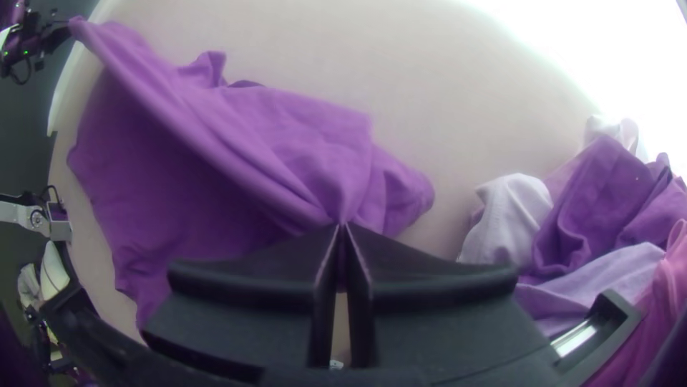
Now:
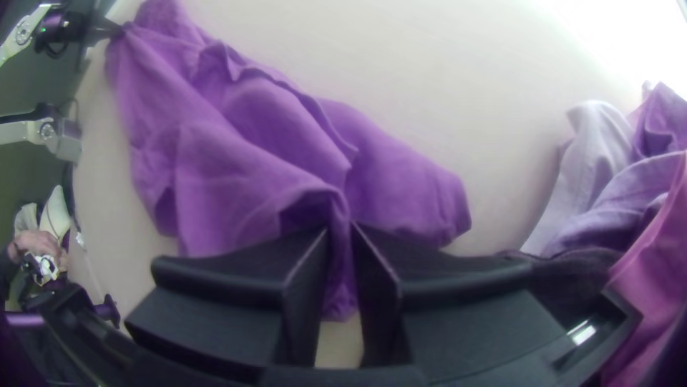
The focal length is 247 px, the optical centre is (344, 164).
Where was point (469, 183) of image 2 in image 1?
hidden
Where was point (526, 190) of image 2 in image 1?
hidden
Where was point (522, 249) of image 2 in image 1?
hidden
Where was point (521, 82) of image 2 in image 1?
[428, 157]
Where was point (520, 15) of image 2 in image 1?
[436, 66]
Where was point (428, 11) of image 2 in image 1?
[330, 94]
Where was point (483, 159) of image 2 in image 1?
hidden
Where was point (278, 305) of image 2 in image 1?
on the gripper
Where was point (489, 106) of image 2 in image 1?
hidden
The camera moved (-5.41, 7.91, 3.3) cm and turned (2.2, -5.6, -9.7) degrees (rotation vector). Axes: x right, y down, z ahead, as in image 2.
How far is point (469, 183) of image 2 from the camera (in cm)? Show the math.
Match in image 1: hidden, so can't triangulate
Depth by eye ≈ 14.7 cm
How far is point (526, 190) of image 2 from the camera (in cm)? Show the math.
Match in image 1: hidden, so can't triangulate
Depth by eye ≈ 13.7 cm
